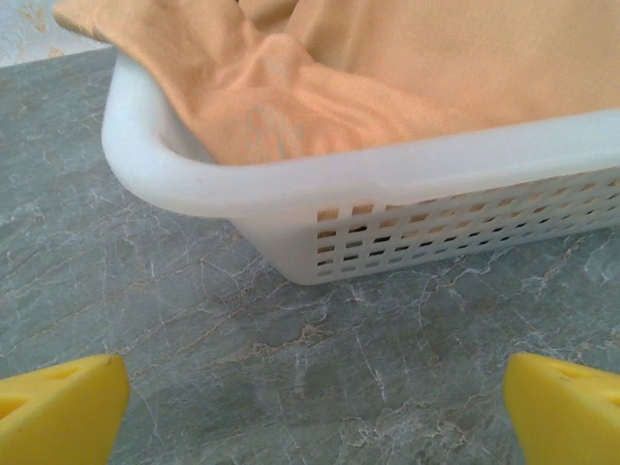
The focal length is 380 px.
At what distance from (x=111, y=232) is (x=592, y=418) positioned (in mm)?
223

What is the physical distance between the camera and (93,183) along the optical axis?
9.50 inches

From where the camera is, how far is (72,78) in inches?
13.09

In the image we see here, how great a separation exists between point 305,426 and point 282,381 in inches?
0.79

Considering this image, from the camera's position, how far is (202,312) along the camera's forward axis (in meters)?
0.179

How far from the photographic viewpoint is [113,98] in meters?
0.104

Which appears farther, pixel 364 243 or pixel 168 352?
pixel 168 352

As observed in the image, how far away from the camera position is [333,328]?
170 millimetres

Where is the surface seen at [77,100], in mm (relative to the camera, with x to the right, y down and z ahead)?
(-195, -106, 308)

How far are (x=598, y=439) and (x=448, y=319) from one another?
4.18 inches

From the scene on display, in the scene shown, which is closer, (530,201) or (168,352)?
(530,201)

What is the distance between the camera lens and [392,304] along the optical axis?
6.93 inches

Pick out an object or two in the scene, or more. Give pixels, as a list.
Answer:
- orange-tan t-shirt (387, 68)
- basket (387, 203)

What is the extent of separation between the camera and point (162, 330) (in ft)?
0.571

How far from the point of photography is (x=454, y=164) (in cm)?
8.6

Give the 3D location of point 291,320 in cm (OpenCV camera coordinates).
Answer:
(-1.1, 4.2, 17.4)

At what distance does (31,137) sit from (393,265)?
0.280 metres

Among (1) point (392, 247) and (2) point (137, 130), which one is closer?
(2) point (137, 130)
